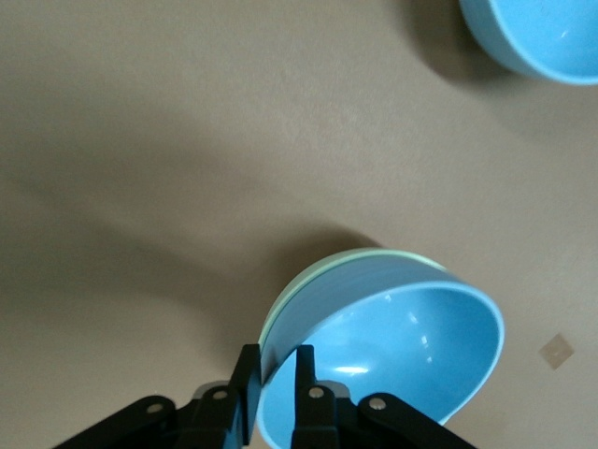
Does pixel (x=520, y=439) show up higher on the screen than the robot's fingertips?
No.
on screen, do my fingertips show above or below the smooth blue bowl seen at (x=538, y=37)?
The fingertips appear below the smooth blue bowl seen at (x=538, y=37) in the picture.
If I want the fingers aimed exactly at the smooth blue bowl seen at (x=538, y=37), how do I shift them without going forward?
I'd say 149 millimeters right and 169 millimeters up.
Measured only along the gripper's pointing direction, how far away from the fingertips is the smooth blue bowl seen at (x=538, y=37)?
61 millimeters more.
